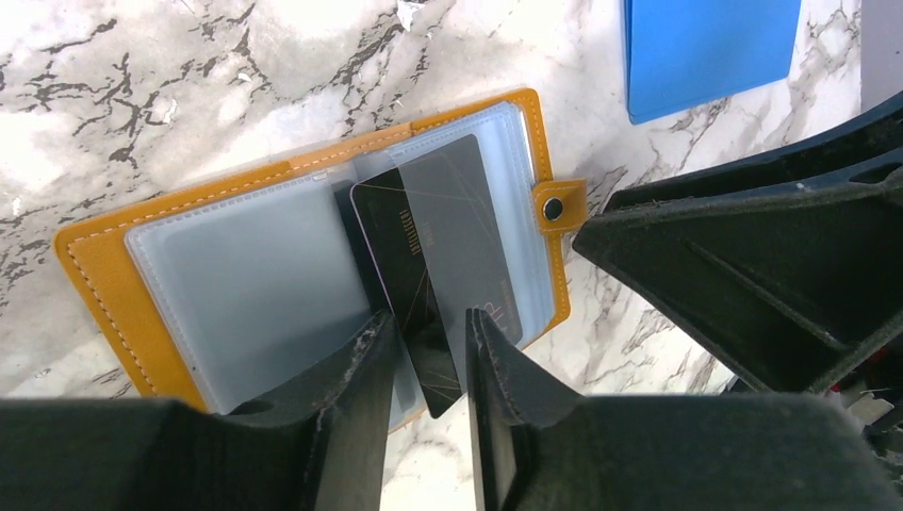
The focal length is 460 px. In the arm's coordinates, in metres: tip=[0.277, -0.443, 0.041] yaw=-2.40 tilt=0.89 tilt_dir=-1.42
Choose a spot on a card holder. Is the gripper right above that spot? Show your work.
Card holder: pixel (92, 242)
Going straight down, the gripper lands at: (420, 313)
Error right in the image ≈ -0.086 m
Error up in the image ≈ 0.029 m
Image right, in the arm's axes = (cos(yaw), sin(yaw)) = (cos(-2.40), sin(-2.40)) = (-0.737, -0.675)
Image up, in the arm's axes = (-sin(yaw), cos(yaw)) = (0.675, -0.737)
Move = error right * image right + error up * image up = -0.086 * (-0.737, -0.675) + 0.029 * (0.675, -0.737) = (0.083, 0.037) m
Goal = tip + move = (0.277, -0.443) + (0.083, 0.037) = (0.360, -0.406) m
Distance to move = sqrt(0.083^2 + 0.037^2) = 0.091 m
Lined up (within 0.02 m)? 0.091 >= 0.02, so no
